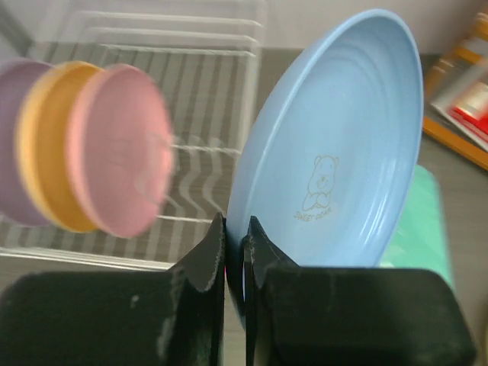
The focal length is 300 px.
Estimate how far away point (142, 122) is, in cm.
39.4
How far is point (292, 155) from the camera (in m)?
0.166
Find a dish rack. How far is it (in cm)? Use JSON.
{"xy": [197, 46], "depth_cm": 54.5}
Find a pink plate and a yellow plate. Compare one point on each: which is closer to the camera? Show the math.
Pink plate: at (119, 154), depth ≈ 35.9 cm
Yellow plate: at (44, 113), depth ≈ 29.0 cm
Depths: 29.0 < 35.9
Closer: yellow plate
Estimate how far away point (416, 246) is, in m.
0.412
